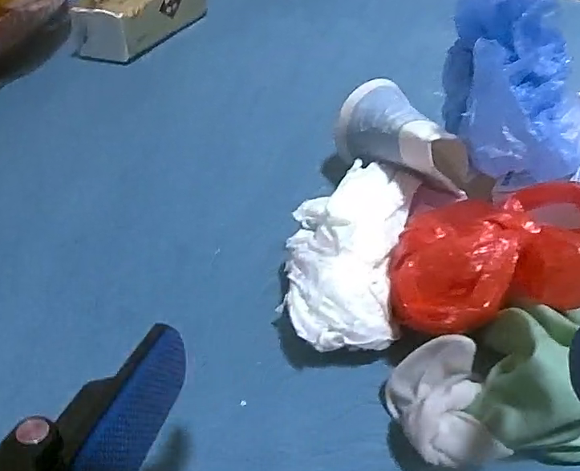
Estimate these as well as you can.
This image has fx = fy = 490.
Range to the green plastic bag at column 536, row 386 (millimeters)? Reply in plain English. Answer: Around 127 mm.
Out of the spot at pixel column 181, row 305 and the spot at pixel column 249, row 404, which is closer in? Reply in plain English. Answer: I'd say the spot at pixel column 249, row 404.
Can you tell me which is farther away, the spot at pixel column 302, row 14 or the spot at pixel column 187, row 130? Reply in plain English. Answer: The spot at pixel column 302, row 14, by depth.
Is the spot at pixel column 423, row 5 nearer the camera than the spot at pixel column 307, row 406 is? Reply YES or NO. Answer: NO
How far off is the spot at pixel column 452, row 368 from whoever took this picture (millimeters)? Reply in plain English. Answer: About 161 mm from the camera.
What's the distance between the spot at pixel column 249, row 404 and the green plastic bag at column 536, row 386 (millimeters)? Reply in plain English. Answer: ~110 mm
